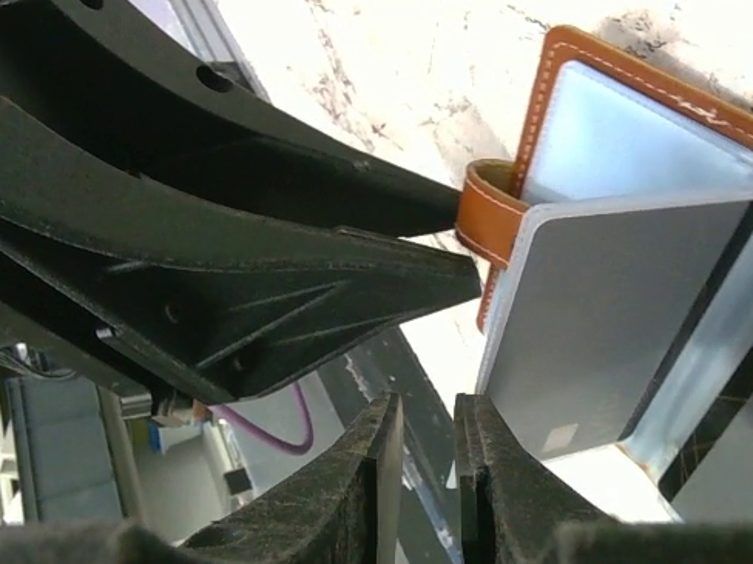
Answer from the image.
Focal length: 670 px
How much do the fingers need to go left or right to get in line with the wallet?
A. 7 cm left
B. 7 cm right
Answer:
B. 7 cm right
